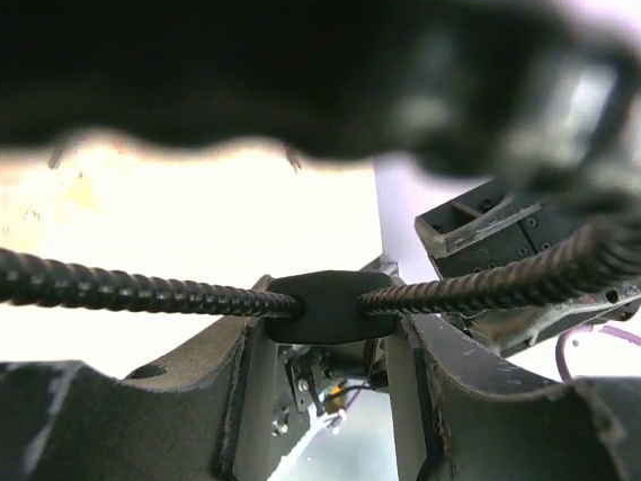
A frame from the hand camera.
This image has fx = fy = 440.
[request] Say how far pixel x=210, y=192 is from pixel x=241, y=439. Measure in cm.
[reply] 35.3 centimetres
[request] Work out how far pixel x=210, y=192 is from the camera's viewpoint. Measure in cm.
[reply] 41.2 centimetres
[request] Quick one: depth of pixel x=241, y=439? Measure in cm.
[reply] 8.1 centimetres
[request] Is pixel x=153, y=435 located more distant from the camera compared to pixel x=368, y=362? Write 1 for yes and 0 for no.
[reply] 0
